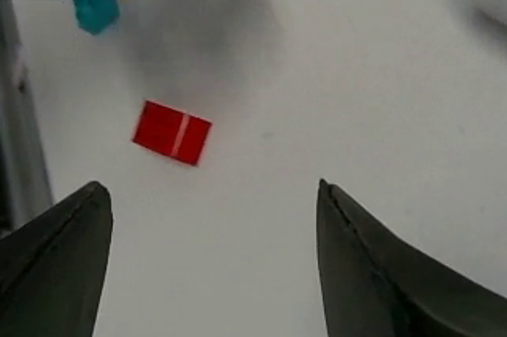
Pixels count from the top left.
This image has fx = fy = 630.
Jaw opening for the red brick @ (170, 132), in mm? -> The physical width of the red brick @ (170, 132) comes out to 31 mm.
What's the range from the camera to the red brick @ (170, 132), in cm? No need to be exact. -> From the lens, the red brick @ (170, 132) is about 42 cm away.
